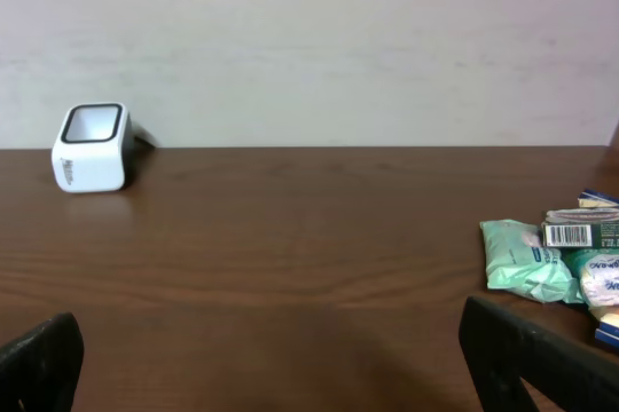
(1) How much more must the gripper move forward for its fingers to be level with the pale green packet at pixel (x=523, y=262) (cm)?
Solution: 20.0 centimeters
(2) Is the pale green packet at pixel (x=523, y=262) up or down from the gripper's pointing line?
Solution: Down
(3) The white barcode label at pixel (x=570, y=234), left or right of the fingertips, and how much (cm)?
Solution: 27.2 centimeters to the right
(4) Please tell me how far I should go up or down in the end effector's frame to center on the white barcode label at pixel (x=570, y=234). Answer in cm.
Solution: 8.8 centimeters down
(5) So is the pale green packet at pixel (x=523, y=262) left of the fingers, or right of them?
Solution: Right
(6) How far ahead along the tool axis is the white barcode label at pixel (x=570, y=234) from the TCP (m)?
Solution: 0.216 meters
